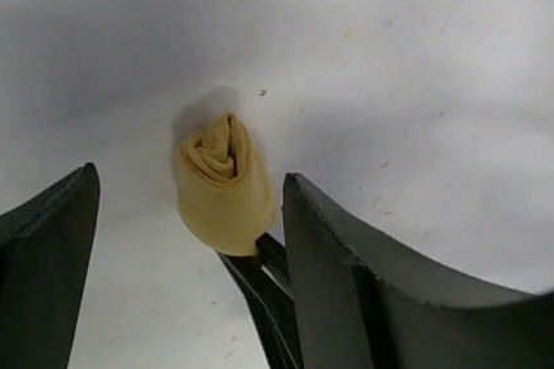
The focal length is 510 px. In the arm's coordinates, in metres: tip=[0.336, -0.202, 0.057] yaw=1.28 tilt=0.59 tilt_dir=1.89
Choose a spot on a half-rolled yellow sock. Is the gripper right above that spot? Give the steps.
Half-rolled yellow sock: pixel (225, 192)
Going straight down, the gripper lands at: (133, 109)
Error right in the image: about 0.024 m
Error up in the image: about -0.029 m
Image right, in the arm's axes = (cos(yaw), sin(yaw)) = (cos(1.28), sin(1.28)) = (0.287, 0.958)
Image up, in the arm's axes = (-sin(yaw), cos(yaw)) = (-0.958, 0.287)
Move = error right * image right + error up * image up = 0.024 * (0.287, 0.958) + (-0.029) * (-0.958, 0.287) = (0.035, 0.015) m
New position = tip + move = (0.336, -0.202) + (0.035, 0.015) = (0.371, -0.187) m
Length of the move = sqrt(0.035^2 + 0.015^2) = 0.038 m
Lined up (within 0.02 m)? 0.038 >= 0.02, so no
